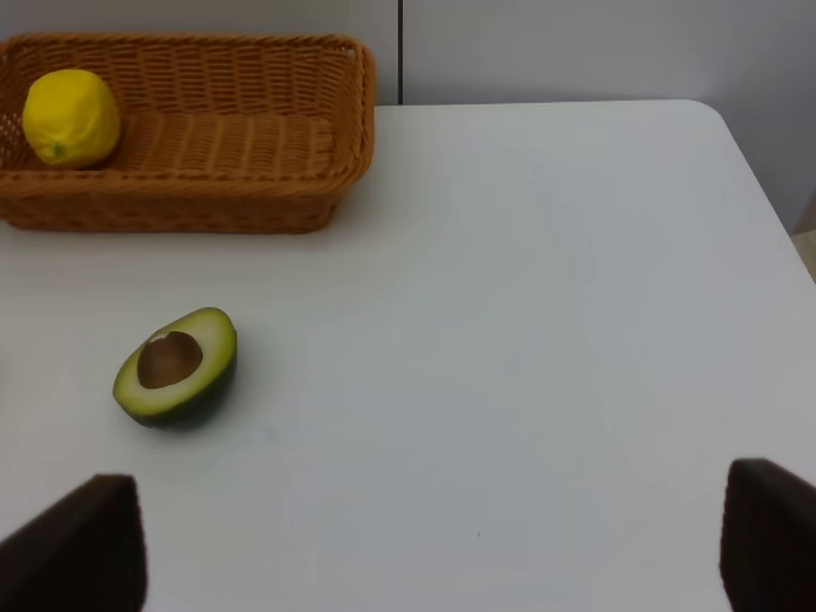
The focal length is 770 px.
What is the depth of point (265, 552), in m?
0.400
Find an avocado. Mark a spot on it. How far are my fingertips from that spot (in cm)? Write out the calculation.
Where the fingertips would meet: at (426, 500), depth ≈ 12.0 cm
Avocado: at (174, 365), depth ≈ 42.8 cm
Forward = object depth − fingertip depth = 42.8 − 12.0 = 30.8 cm
Right of the fingertips ≈ -13.3 cm
Down from the fingertips ≈ 0.2 cm
Total distance = √(forward² + right² + down²) = √(30.8² + (-13.3)² + 0.2²) = 33.5 cm
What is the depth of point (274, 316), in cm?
51.1
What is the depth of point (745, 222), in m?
0.592
